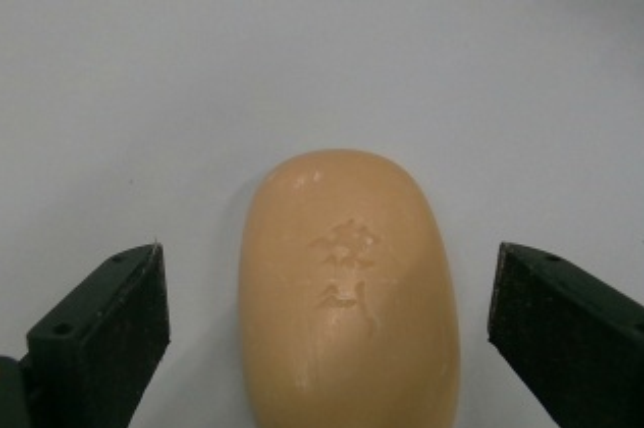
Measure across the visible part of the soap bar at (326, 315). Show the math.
Real size ≈ 5.6 cm
Edges: (241, 323), (453, 305)
Apparent size = √((453 - 241)² + (323 - 305)²) = 213 px
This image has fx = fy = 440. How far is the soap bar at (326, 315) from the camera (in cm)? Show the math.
Distance from the camera = focal length × real size / apparent size = 440 × 5.6 / 213 = 11.6 cm
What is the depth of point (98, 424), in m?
0.069
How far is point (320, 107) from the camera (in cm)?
16.9
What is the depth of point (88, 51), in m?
0.183
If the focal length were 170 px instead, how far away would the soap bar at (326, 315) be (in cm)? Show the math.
Distance from the camera = focal length × real size / apparent size = 170 × 5.6 / 213 = 4.5 cm
